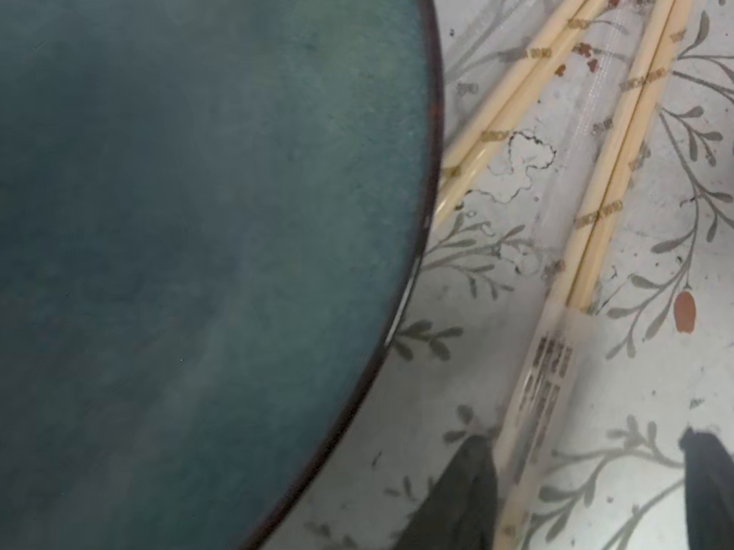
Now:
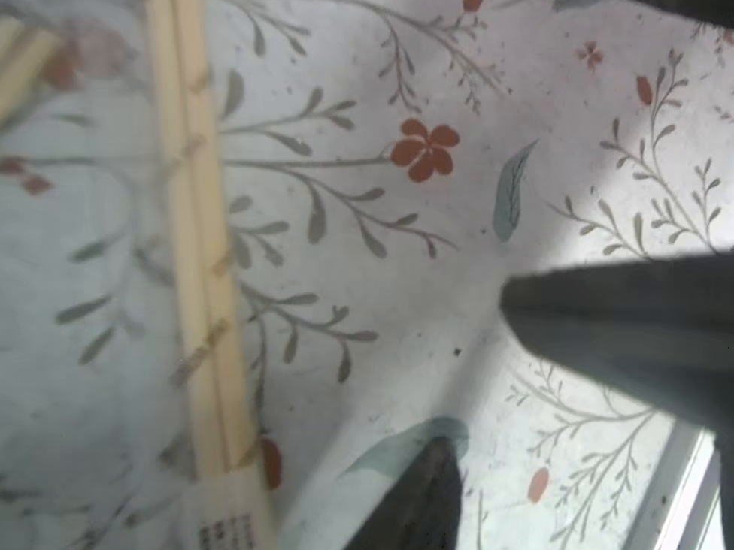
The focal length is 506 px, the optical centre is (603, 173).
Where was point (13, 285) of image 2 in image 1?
[575, 128]
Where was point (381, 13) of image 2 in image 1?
out of view
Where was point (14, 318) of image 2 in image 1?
[574, 149]
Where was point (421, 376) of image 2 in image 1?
out of view
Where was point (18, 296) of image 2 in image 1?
[577, 135]
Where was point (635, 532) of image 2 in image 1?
out of view
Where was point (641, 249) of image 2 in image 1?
out of view
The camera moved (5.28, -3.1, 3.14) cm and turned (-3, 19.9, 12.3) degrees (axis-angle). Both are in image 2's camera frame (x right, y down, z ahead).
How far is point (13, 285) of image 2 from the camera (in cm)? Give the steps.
In image 1: (575, 128)
Lens distortion: small
With the camera's turn undone = (575, 128) rotated by (3, -19.9, -12.3) degrees = (375, 124)
Shift in x = 375 − 13 = 362 px
Pixels from centre = 375 − 603 = -228 px
Depth = (focal length × move right − pixels from centre × move ahead) ÷ shift = (506 × 5.28 − (-228) × 3.14) ÷ 362 = (2671.68 − (-715.92)) ÷ 362 = 3387.6 ÷ 362 = 9.4 cm
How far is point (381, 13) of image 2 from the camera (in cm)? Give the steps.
In image 1: out of view, so can't triangulate
Depth ≈ 14.0 cm
